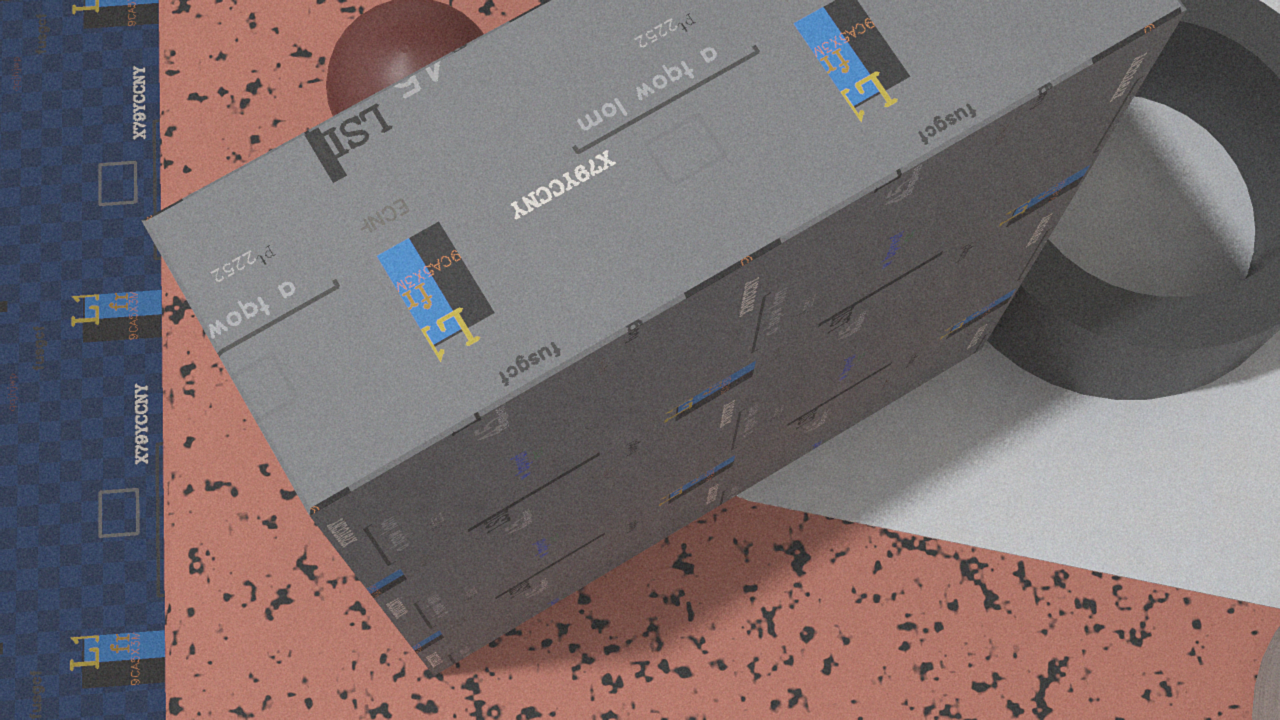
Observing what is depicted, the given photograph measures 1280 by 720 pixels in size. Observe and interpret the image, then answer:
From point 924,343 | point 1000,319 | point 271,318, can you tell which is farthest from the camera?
point 1000,319

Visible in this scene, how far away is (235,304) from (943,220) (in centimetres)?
13.6

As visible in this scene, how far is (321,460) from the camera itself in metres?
0.313

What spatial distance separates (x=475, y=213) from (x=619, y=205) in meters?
0.024

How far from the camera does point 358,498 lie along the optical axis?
1.046ft

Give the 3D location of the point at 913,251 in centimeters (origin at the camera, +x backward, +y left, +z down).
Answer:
(-38.4, -5.3, -2.1)

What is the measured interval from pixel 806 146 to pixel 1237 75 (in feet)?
0.771

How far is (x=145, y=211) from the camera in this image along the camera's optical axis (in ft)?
5.080

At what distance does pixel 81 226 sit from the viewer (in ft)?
5.068

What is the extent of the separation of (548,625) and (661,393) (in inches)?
6.24

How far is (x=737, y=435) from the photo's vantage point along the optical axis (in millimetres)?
450

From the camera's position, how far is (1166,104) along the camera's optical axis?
55.4 centimetres

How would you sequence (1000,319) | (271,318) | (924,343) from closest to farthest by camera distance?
1. (271,318)
2. (924,343)
3. (1000,319)

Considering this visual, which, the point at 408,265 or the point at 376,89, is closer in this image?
the point at 408,265

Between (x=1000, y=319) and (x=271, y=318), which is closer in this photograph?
(x=271, y=318)

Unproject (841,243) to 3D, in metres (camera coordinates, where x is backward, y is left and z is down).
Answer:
(-0.347, -0.036, -0.021)

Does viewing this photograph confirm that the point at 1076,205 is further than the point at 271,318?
Yes

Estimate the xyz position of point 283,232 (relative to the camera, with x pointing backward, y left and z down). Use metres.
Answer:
(-0.324, 0.059, -0.021)

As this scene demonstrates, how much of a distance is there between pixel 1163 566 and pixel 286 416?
28.5 cm

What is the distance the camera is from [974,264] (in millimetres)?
428

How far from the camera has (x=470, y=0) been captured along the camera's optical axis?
56.4cm

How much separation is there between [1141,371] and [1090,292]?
0.098 ft

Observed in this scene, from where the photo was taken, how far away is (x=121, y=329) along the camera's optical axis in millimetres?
1521
